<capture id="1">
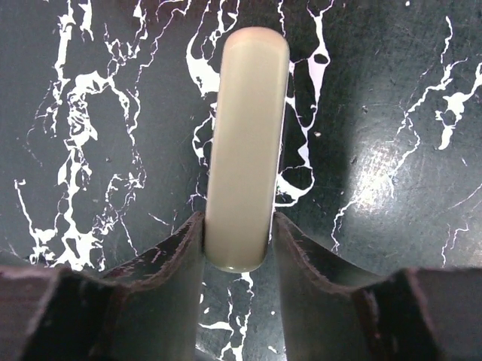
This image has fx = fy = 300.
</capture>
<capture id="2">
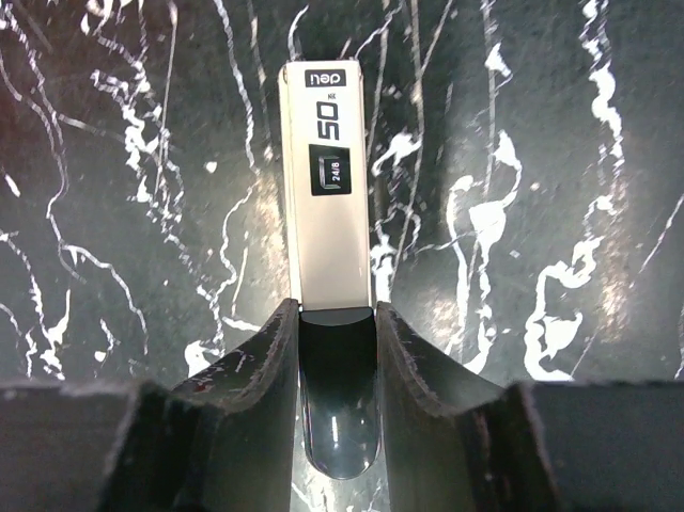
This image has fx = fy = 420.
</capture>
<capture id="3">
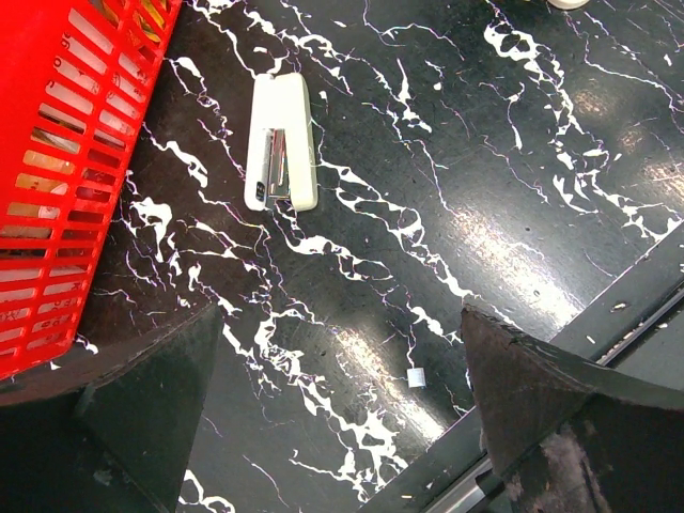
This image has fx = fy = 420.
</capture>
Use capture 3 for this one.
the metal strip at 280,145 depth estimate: 31.4 centimetres
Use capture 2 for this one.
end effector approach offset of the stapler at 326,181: 3.0 centimetres
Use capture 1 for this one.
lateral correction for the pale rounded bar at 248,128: 0.4 centimetres to the right
